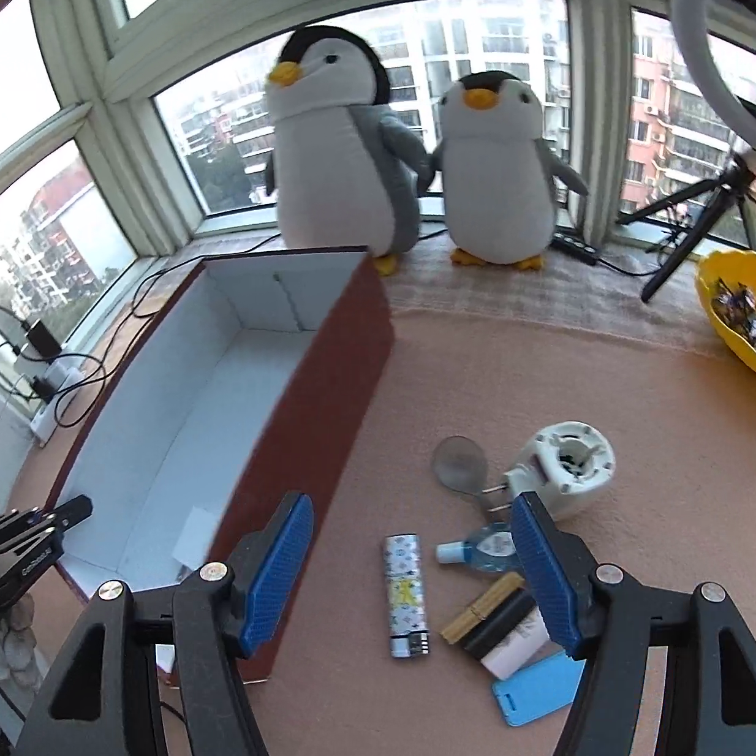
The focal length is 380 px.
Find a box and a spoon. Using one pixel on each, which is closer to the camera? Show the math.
Box: pixel (311, 403), depth ≈ 22.3 cm
Spoon: pixel (458, 461), depth ≈ 26.1 cm
Compare the depths: 22.3 < 26.1
Closer to the camera: box
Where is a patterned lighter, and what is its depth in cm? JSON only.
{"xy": [406, 593], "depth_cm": 21.4}
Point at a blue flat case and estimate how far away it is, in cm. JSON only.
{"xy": [535, 688], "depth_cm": 17.0}
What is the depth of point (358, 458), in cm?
28.6
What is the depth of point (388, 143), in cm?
32.5
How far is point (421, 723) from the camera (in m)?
0.170
